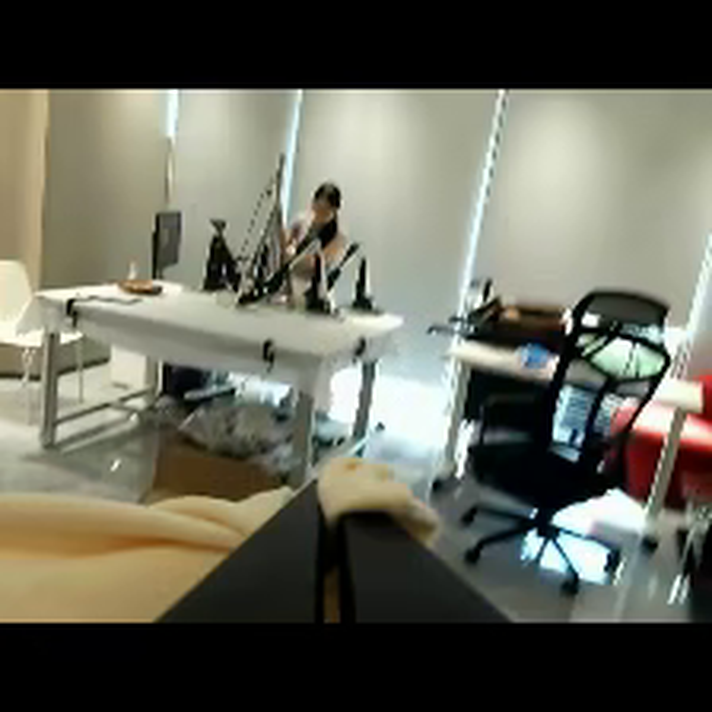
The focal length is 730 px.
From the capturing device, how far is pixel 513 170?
3.341 meters

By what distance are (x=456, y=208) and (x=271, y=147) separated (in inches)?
37.62

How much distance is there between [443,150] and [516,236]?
0.532m

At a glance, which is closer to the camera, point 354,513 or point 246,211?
point 354,513

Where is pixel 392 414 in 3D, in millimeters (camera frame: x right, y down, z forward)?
(418, 93, 3733)

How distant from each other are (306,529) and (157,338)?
6.326ft

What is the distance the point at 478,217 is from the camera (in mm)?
3425

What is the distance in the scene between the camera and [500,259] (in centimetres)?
342.5

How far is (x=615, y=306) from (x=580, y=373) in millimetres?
233

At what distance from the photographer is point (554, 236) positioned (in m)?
3.319

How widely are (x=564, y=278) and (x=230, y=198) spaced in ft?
5.485

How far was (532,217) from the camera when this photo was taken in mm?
3343

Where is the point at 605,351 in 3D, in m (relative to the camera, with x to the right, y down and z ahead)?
(0.931, -0.144, 2.304)

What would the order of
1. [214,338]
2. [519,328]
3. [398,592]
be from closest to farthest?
[398,592]
[214,338]
[519,328]

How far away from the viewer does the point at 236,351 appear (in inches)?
75.86

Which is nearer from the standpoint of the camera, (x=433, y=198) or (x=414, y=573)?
(x=414, y=573)

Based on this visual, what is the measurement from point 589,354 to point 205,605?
2.390m

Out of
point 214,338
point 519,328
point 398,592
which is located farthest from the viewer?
point 519,328

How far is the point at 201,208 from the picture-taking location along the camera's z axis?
3732 millimetres

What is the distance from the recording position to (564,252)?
331.0 centimetres

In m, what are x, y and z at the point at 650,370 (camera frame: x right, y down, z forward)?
(1.055, -0.082, 2.268)

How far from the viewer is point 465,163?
3.406 meters
